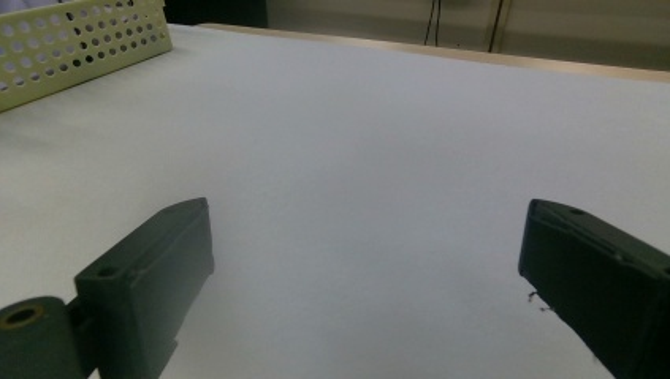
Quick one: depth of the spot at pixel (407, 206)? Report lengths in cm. 21.2
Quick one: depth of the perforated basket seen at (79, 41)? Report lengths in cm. 38.1
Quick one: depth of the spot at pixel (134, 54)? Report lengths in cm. 43.8
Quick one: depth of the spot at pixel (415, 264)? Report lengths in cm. 17.9
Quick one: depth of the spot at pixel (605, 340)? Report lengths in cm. 6.9
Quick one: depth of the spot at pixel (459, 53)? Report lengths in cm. 47.3
